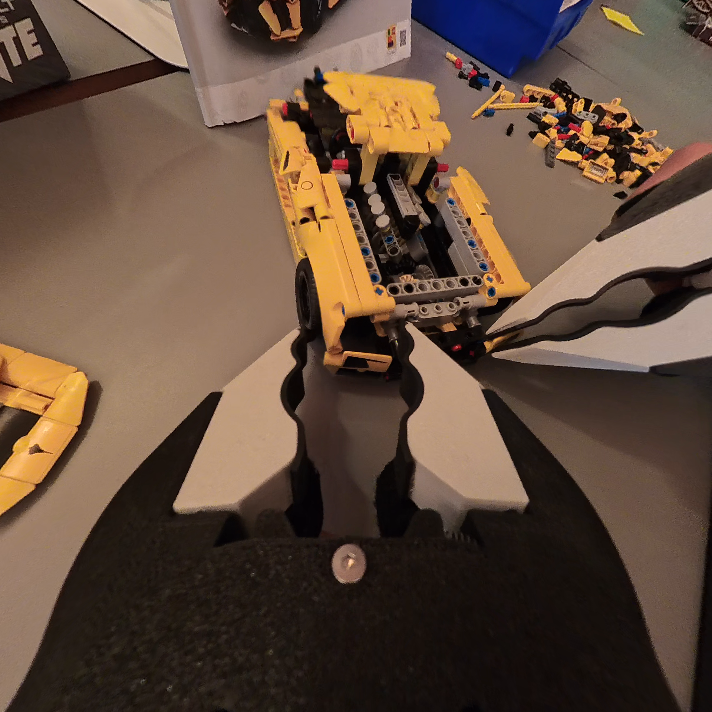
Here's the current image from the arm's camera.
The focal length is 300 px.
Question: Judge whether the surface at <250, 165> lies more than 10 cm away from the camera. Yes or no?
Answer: Yes

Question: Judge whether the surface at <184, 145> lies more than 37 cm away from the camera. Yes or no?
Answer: No

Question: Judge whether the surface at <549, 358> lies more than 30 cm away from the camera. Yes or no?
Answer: No

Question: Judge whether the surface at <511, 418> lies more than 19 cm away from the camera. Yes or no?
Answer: No

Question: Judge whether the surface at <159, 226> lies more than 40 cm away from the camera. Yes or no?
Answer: No

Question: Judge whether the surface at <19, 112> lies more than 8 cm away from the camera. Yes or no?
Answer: Yes

